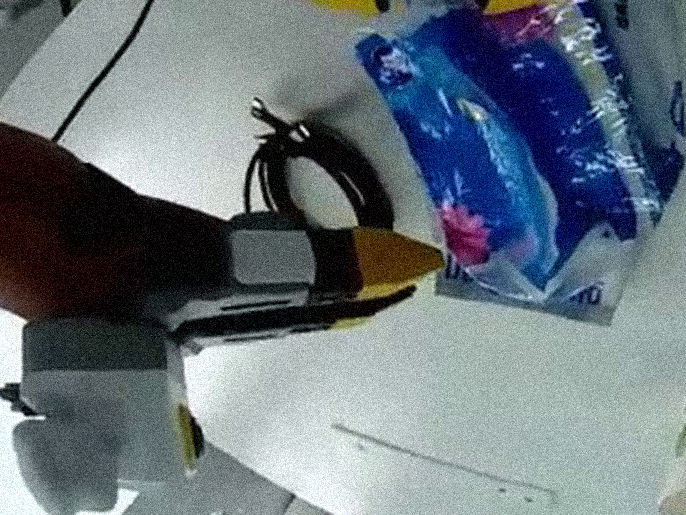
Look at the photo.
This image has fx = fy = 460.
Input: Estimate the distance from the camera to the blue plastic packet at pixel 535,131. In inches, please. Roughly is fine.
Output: 6 in
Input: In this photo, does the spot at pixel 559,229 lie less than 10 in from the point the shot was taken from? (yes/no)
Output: Yes
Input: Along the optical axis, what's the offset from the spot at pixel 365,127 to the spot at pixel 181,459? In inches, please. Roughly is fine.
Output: -4 in
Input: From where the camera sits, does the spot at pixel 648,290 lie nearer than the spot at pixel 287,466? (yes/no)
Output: Yes
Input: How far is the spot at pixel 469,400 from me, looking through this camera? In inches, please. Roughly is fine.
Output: 14 in
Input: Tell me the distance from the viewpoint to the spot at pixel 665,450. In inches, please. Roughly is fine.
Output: 11 in
